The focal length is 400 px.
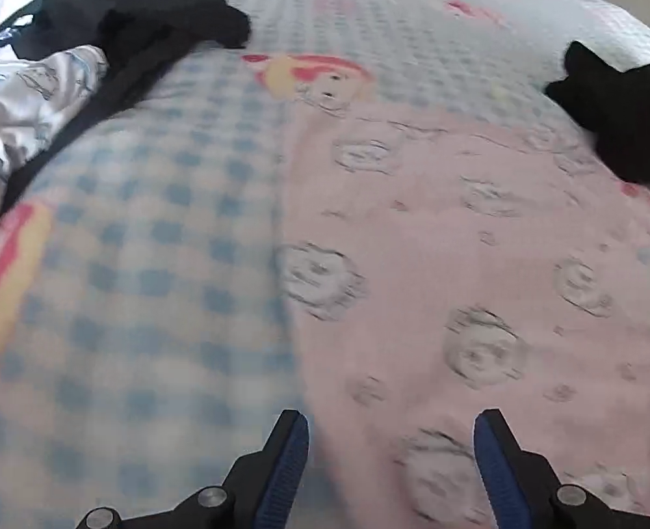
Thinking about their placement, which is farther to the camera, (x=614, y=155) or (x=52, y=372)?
(x=614, y=155)

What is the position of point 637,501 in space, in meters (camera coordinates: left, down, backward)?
(-0.146, 0.110, -0.121)

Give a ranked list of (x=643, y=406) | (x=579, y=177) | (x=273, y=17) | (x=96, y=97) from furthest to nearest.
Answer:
(x=273, y=17)
(x=579, y=177)
(x=96, y=97)
(x=643, y=406)

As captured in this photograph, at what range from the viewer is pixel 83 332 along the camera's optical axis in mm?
143

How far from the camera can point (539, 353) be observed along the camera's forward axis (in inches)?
6.59

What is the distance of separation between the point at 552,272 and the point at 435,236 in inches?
2.97

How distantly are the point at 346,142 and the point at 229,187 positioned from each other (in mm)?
98

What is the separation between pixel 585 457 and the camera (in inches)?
5.33

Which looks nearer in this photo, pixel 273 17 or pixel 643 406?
pixel 643 406

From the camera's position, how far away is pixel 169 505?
0.108m

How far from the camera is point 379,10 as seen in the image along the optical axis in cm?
55.5

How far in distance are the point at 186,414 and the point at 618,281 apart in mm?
264

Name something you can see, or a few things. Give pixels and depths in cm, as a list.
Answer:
- bed (151, 222): 18.6 cm

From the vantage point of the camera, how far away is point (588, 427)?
5.72 inches

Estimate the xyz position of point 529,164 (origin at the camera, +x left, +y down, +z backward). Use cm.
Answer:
(-17.3, -9.2, -30.9)

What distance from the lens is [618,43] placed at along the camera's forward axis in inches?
23.27

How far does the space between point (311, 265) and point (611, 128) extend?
0.410m

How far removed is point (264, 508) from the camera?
7.2cm
